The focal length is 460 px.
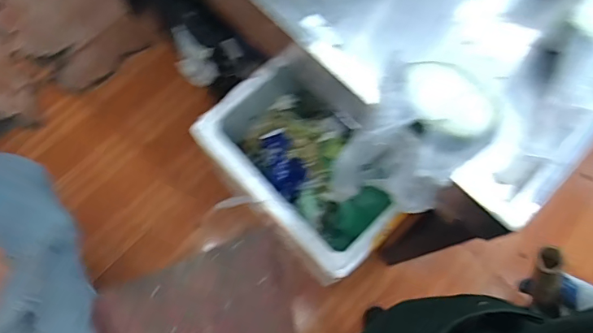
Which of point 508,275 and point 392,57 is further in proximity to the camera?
point 508,275

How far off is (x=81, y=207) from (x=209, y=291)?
2.430ft

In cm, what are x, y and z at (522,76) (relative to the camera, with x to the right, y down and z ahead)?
(36.7, -14.6, 74.4)

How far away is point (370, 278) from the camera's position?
1.32 metres

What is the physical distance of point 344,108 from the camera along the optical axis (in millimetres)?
750

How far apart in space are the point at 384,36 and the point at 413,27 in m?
0.06

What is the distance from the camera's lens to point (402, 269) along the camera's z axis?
1.33 meters

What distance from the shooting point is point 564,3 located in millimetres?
792

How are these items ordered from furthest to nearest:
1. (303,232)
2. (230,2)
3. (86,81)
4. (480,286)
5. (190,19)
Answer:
(86,81) > (480,286) > (190,19) > (303,232) > (230,2)

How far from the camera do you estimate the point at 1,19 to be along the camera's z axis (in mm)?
1474

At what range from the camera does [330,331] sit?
124.0 centimetres

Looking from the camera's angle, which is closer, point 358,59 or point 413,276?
point 358,59

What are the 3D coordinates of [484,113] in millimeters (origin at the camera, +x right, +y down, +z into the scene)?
(275, -78, 672)

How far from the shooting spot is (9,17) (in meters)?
1.49

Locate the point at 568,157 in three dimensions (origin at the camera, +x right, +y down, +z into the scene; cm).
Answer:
(37.6, -1.3, 63.4)

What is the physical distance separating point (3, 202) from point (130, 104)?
79.2cm

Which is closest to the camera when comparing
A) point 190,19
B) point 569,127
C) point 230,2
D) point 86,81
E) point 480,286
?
point 569,127

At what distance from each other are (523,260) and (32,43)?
166.4cm

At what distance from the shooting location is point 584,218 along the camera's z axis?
56.18 inches

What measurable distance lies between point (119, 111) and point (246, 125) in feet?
1.52

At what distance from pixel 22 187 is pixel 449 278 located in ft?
3.64

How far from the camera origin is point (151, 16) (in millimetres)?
1482

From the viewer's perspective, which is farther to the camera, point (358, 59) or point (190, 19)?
point (190, 19)
